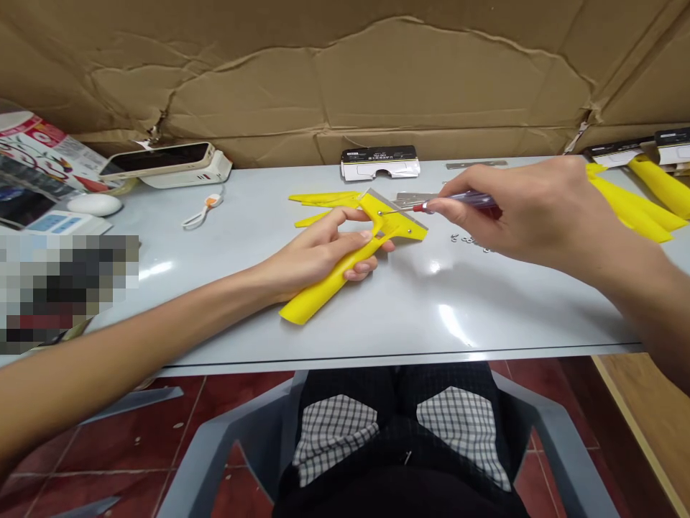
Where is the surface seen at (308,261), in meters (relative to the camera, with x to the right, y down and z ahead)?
(-0.029, 0.003, 0.207)

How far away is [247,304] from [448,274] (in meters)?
0.201

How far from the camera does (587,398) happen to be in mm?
672

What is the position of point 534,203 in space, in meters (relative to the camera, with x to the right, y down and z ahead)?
(0.100, -0.039, 0.104)

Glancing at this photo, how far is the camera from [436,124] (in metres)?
0.322

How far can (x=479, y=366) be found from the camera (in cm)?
40.6

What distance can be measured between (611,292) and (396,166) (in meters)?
0.321

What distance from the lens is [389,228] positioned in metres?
0.248

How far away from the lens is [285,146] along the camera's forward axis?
1.285ft

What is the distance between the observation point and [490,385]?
1.283 ft

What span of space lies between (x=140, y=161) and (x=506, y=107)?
1.898 feet

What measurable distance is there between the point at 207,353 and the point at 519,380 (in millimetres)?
1108

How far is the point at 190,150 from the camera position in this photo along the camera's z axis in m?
0.449

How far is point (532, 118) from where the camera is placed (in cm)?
28.7

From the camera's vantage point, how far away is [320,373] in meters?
0.483

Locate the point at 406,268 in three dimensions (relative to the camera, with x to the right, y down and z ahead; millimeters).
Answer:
(71, 15, 255)

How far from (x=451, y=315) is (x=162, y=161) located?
553 mm

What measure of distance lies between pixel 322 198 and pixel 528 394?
0.576 metres
